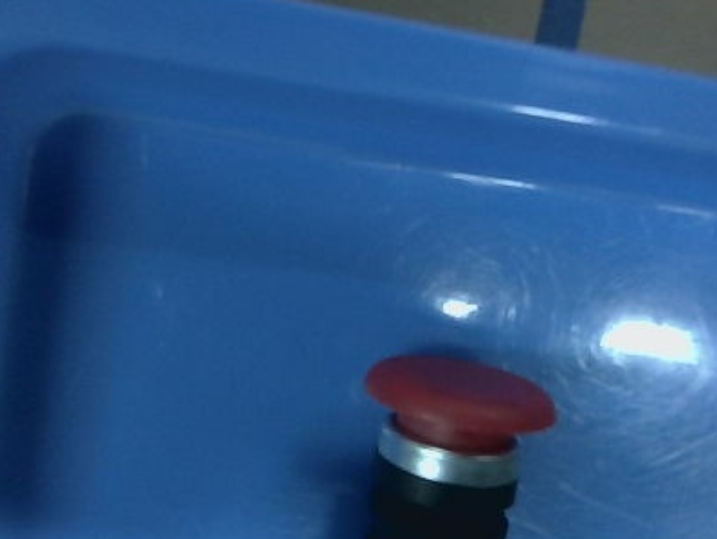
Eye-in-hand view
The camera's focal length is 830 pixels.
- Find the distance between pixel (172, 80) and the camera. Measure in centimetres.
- That's 14.9 cm.
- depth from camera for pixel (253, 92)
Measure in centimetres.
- I'd estimate 15.0 cm.
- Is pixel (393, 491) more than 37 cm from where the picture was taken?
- No.
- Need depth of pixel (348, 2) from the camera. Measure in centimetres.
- The camera is 16.4 cm from pixel (348, 2).
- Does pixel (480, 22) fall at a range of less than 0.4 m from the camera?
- Yes.
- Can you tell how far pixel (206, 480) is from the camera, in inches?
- Roughly 6.8 in.
